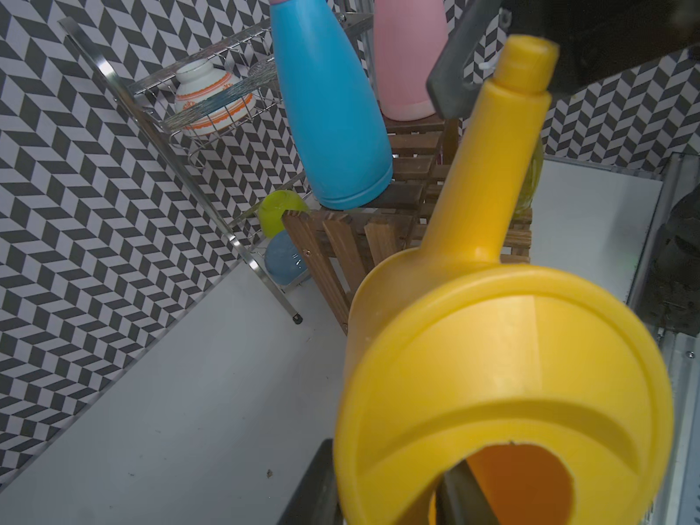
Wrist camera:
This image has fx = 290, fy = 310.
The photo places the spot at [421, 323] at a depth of 6.8 cm.
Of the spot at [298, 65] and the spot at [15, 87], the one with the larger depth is the spot at [15, 87].
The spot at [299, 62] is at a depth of 21.9 cm.
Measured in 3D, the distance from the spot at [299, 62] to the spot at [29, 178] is 47.2 cm.
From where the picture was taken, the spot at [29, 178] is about 44.3 cm away.
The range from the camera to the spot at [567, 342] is 6.8 cm.
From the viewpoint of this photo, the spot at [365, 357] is 6.9 cm away.
